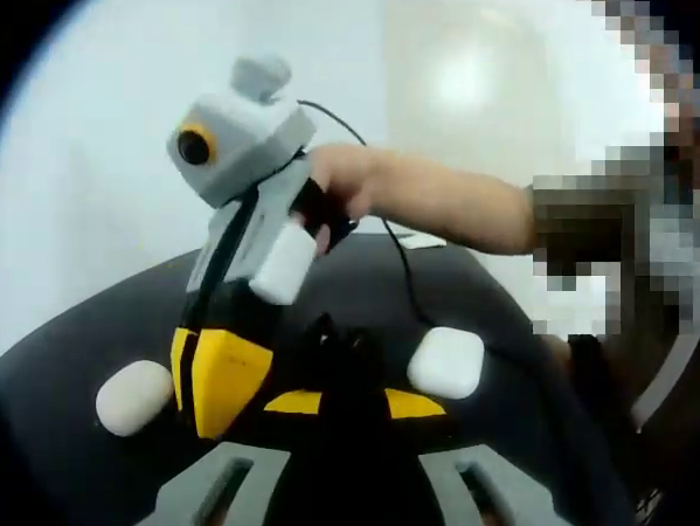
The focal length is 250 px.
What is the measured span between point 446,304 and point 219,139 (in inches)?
9.49

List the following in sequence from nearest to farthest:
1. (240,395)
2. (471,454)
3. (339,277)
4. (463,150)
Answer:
(471,454)
(240,395)
(339,277)
(463,150)

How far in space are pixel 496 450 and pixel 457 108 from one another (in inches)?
29.81

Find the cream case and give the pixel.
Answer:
(132, 396)

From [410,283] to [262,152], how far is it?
9.61 inches

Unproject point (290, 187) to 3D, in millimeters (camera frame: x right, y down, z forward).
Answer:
(-27, -34, 106)

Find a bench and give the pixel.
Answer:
[80, 350]

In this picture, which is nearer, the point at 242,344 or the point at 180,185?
the point at 242,344

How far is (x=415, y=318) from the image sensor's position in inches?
8.50

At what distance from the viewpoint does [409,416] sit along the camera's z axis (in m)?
0.07

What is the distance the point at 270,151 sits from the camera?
0.10 meters

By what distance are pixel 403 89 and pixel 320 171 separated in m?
0.66

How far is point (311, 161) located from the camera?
0.12 metres

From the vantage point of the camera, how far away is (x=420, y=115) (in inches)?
23.15

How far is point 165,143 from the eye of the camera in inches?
16.77

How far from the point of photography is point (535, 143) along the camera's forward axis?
21.03 inches

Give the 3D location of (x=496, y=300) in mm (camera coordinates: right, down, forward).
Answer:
(165, 41, 243)

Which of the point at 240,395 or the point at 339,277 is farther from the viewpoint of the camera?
the point at 339,277

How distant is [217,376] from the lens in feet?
0.23
